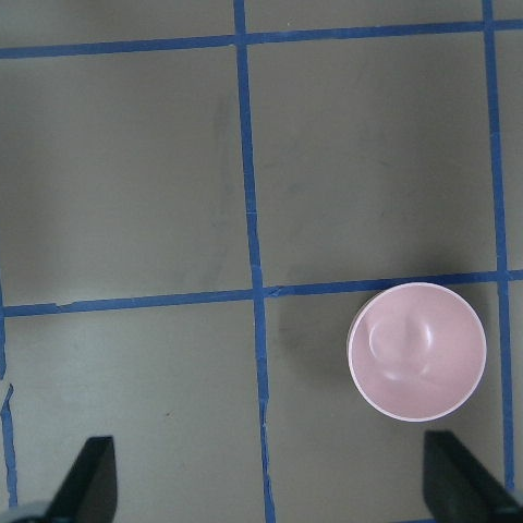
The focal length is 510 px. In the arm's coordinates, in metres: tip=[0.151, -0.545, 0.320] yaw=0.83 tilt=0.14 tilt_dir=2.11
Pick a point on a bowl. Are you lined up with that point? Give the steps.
Bowl: at (416, 338)
Spot straight below the gripper: (232, 333)
Gap right in the image ≈ 0.173 m
Gap up in the image ≈ -0.010 m
Image right, in the arm's axes = (cos(yaw), sin(yaw)) = (cos(0.83), sin(0.83)) = (0.675, 0.738)
Image up, in the arm's axes = (-sin(yaw), cos(yaw)) = (-0.738, 0.675)
Move = gap right * image right + gap up * image up = 0.173 * (0.675, 0.738) + (-0.010) * (-0.738, 0.675) = (0.124, 0.121) m
Target = tip + move = (0.151, -0.545) + (0.124, 0.121) = (0.275, -0.424) m
Distance to move = sqrt(0.124^2 + 0.121^2) = 0.173 m
Lined up (within 0.02 m)? 0.173 >= 0.02, so no
